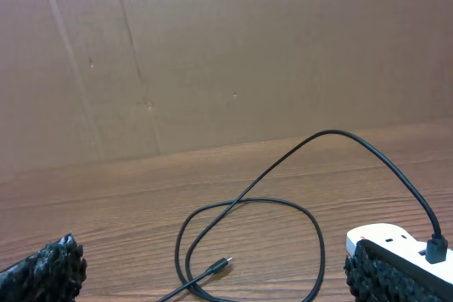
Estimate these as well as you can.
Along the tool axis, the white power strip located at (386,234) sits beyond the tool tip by 0.162 m.
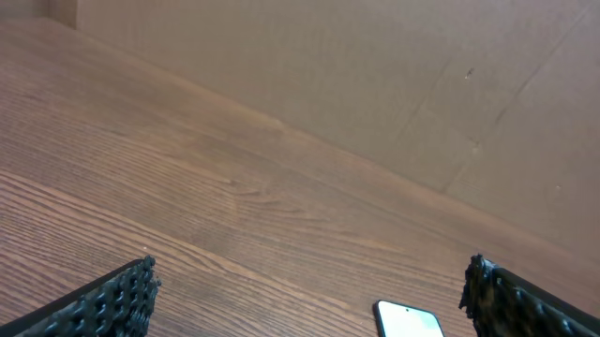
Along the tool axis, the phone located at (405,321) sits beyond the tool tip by 0.140 m.
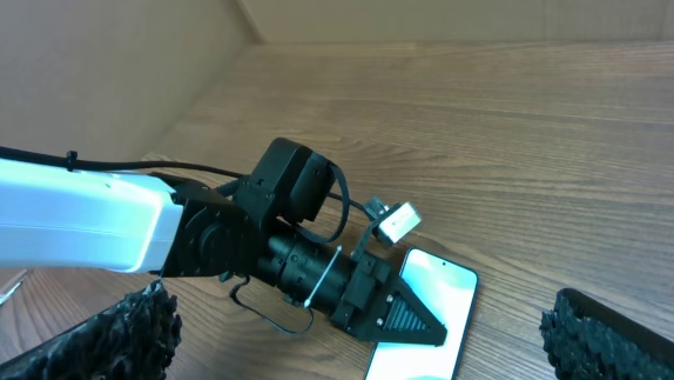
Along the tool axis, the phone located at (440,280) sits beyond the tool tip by 0.226 m.
